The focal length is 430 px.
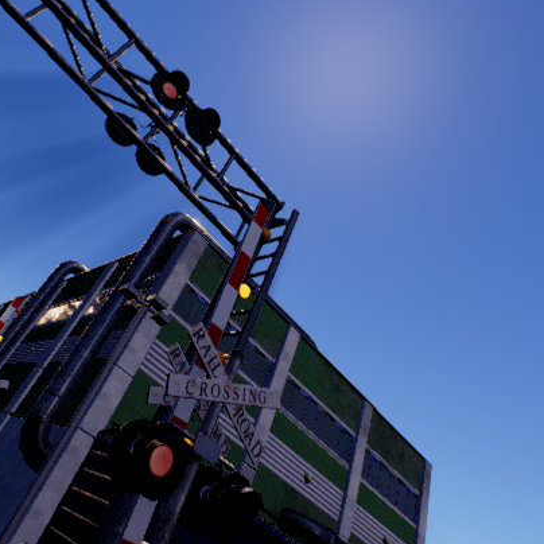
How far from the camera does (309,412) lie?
2540 cm

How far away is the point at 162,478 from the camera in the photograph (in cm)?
479

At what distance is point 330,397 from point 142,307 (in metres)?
14.2

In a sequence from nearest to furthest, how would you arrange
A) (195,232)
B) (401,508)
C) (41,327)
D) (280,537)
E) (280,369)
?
1. (280,537)
2. (195,232)
3. (280,369)
4. (41,327)
5. (401,508)

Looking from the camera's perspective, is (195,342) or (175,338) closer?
(195,342)

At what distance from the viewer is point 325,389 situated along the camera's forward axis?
26.6 metres

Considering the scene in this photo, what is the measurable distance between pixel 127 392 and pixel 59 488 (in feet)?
12.5

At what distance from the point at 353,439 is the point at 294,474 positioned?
5748mm

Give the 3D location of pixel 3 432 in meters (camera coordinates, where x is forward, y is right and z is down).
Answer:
(19.81, -12.70, 7.54)

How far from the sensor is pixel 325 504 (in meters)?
24.9

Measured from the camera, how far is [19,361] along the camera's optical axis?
25658 millimetres

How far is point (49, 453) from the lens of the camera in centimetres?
1535

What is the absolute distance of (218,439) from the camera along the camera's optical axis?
6694 millimetres

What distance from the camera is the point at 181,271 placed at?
1983 centimetres

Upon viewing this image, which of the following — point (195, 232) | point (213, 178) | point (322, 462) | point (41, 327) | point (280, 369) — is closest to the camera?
point (213, 178)

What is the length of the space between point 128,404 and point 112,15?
1454 cm

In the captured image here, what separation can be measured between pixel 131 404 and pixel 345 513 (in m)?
14.8

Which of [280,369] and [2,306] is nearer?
[280,369]

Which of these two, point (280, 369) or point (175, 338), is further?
point (280, 369)

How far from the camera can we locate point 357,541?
2632 cm

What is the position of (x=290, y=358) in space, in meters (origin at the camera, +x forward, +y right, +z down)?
(24.49, 0.81, 4.63)

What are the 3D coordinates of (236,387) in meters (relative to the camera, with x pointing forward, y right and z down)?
(5.91, -0.52, 1.50)

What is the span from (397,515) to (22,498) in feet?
76.3
